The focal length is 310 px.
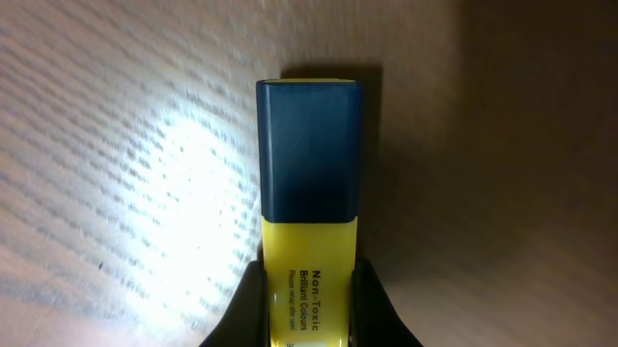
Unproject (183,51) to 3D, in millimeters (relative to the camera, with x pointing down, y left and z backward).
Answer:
(-31, 32, -81)

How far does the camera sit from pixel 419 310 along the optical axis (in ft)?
0.337

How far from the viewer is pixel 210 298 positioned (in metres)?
0.105

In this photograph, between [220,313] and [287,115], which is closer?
[287,115]

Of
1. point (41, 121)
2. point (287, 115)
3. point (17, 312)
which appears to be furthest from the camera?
point (17, 312)

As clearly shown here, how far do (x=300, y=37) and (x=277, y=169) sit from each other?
3.5 centimetres

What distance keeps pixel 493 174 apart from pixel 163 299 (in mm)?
111

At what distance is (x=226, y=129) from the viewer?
0.285 feet

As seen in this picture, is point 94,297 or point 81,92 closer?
point 81,92

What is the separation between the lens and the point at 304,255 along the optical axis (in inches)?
2.97

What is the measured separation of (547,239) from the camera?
3.67 inches

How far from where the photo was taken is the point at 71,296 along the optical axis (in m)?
0.107

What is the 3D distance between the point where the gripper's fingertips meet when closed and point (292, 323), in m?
0.016

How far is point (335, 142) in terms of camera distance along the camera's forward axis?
0.068m

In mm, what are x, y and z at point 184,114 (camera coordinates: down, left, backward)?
(-16, 33, -86)

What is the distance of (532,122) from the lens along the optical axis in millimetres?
83

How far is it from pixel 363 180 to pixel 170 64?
6.1cm

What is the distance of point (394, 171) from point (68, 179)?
9.7 centimetres

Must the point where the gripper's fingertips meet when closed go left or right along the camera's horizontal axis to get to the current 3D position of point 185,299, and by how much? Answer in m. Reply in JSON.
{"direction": "left", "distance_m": 0.040}

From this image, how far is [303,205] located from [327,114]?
21mm

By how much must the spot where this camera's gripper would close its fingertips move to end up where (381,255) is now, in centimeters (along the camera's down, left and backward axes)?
(-0.9, -2.4, -0.2)

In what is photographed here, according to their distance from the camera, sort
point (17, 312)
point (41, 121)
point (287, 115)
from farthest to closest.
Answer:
point (17, 312) > point (41, 121) > point (287, 115)

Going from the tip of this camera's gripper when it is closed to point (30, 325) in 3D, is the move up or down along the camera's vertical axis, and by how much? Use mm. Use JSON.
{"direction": "down", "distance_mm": 20}

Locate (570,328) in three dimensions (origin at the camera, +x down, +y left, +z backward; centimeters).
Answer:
(5.2, -8.7, -10.3)

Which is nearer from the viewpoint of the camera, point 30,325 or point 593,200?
point 593,200

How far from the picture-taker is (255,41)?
0.079m

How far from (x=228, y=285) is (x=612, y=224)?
11.8 centimetres
